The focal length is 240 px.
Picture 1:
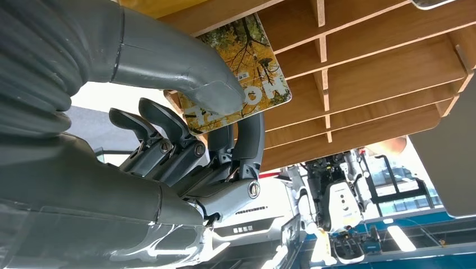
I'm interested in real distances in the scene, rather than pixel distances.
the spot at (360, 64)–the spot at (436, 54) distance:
53 mm
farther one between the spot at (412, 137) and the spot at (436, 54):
the spot at (412, 137)
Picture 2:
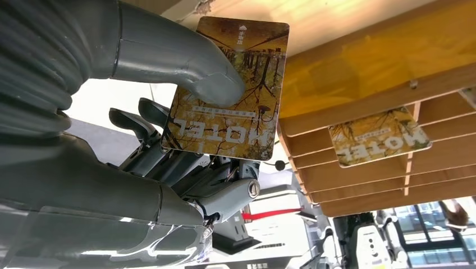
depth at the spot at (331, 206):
304 mm
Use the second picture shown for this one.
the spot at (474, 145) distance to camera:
227 mm
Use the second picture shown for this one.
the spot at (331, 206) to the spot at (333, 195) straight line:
30 mm
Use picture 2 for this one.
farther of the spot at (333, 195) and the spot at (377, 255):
the spot at (377, 255)
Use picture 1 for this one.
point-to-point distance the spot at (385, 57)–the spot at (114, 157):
3646 mm
